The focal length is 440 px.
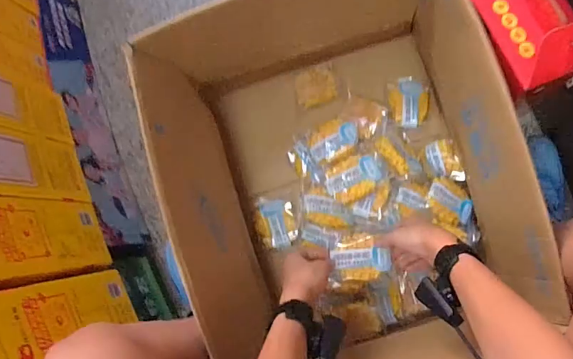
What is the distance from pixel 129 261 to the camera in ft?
2.521

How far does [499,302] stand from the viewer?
360mm

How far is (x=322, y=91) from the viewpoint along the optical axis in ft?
2.616

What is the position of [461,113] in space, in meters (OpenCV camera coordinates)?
(0.261, -0.104, 0.619)

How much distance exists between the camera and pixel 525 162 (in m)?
0.449

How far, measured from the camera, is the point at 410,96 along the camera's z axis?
0.767 m

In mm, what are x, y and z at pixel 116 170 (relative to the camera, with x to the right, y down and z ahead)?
(-351, -26, 853)

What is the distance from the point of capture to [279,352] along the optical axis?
405mm

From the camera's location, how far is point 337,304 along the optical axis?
728 mm

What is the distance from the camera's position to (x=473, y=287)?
1.318 feet

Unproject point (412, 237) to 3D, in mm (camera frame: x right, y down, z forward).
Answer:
(163, 75, 548)

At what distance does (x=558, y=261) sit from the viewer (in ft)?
1.406
